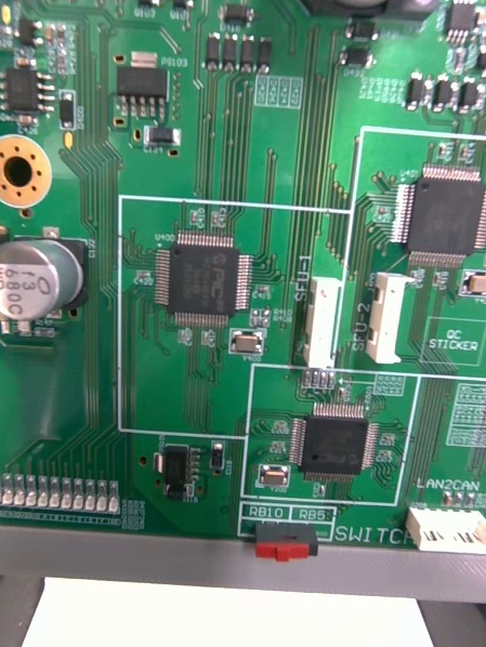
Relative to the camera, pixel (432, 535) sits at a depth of 6.8 centimetres.
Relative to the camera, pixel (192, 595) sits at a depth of 22.6 centimetres.
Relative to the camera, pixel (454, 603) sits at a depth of 7.7 centimetres.
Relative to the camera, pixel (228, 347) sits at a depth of 6.4 centimetres.
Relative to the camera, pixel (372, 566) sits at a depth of 7.4 centimetres.
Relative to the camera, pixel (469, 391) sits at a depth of 6.7 centimetres.
